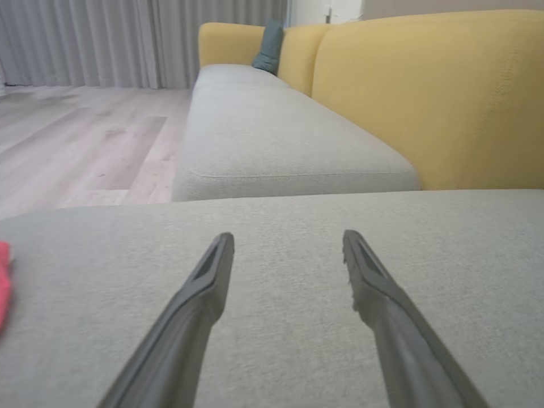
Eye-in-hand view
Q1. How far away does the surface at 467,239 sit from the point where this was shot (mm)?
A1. 303

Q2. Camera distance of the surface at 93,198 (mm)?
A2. 1094

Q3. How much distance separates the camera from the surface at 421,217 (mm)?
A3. 352

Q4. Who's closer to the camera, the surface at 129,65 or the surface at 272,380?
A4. surface at 272,380

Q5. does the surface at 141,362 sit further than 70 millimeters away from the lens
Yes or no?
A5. no

